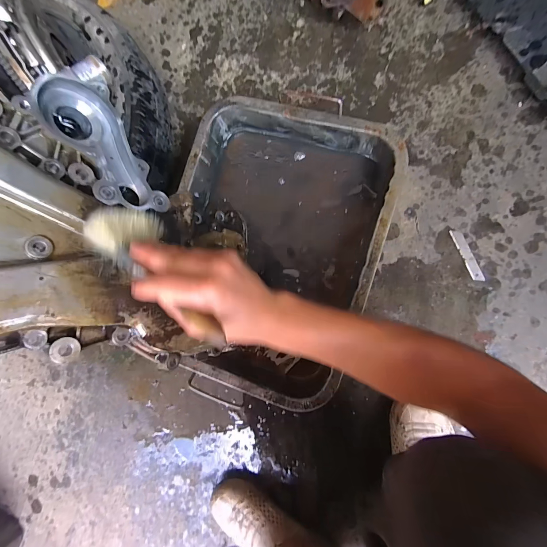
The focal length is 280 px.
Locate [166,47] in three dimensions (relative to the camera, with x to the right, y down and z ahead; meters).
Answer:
(-0.252, -0.532, 0.655)

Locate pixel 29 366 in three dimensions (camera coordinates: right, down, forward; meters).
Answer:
(-0.587, 0.223, 0.668)

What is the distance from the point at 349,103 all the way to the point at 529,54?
0.310 m

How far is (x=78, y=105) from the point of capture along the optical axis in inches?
11.90

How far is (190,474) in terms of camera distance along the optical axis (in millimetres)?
584

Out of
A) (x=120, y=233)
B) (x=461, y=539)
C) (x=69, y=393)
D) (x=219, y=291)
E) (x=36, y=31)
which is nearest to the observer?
(x=461, y=539)

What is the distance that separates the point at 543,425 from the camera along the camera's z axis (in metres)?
0.225

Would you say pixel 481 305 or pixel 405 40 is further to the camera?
pixel 405 40

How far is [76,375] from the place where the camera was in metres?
0.646

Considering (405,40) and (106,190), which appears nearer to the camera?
(106,190)

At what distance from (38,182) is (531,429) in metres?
0.474

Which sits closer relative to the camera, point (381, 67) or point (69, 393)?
point (381, 67)

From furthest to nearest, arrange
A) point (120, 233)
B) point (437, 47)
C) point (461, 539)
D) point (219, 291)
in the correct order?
point (437, 47) → point (120, 233) → point (219, 291) → point (461, 539)

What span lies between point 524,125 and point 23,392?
3.988 feet

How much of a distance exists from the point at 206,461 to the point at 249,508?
0.124 metres

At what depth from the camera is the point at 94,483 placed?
2.042ft

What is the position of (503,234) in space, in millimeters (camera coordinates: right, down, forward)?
(422, -71, 509)

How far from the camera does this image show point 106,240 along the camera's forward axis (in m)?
0.282

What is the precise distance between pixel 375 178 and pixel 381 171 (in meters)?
0.018

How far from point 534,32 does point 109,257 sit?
78.0cm

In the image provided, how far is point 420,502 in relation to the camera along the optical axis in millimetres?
159

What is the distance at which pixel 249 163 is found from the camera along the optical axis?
0.571m

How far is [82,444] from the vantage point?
0.633 m
